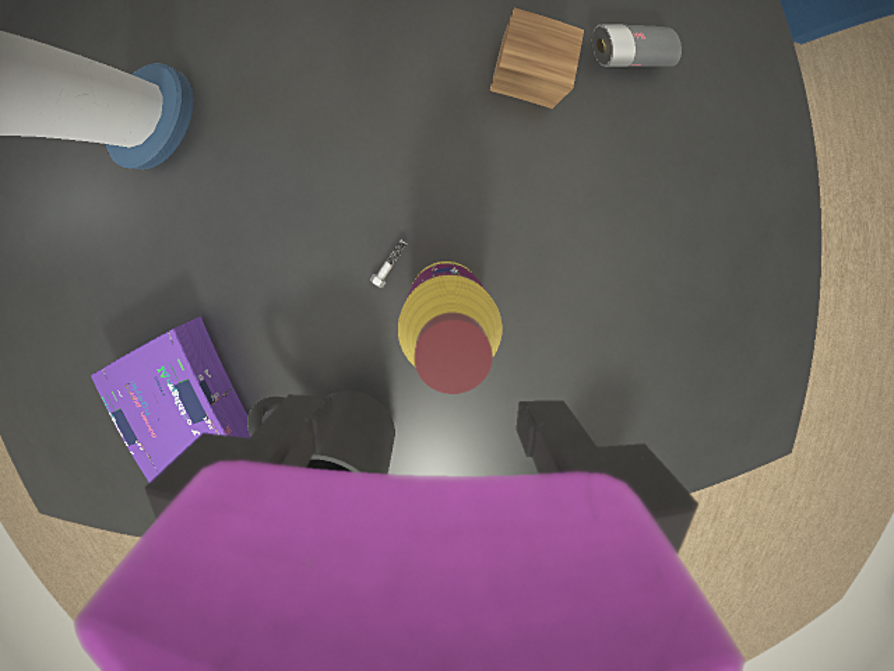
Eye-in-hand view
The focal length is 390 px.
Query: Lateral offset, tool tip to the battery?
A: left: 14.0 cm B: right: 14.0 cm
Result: B
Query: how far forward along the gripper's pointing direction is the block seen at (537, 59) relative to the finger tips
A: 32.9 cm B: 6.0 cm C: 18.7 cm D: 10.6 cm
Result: D
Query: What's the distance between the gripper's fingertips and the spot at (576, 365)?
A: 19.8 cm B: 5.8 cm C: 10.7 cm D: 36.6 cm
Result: A
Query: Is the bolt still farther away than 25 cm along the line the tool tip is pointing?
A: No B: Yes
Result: A
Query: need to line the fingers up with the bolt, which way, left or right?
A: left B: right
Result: A
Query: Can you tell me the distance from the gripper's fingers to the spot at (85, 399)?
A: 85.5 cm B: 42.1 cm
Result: B
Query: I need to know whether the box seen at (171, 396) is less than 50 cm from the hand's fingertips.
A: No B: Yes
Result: B
